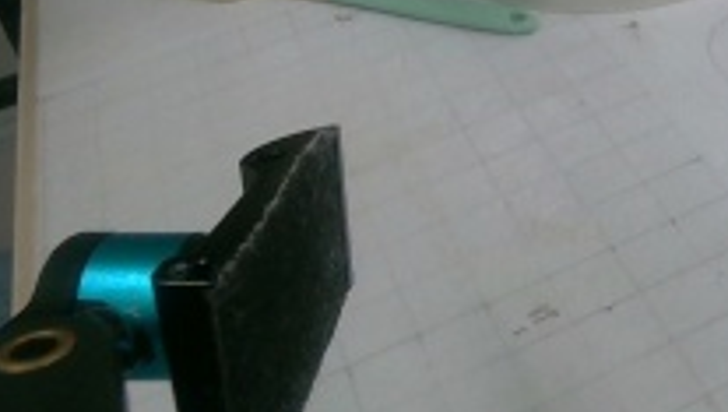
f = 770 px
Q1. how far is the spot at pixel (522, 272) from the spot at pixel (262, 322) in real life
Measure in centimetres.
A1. My estimate is 18.5 centimetres.

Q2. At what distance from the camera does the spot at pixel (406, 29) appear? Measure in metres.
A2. Looks like 0.353 metres.

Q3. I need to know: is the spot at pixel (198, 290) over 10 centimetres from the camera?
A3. no

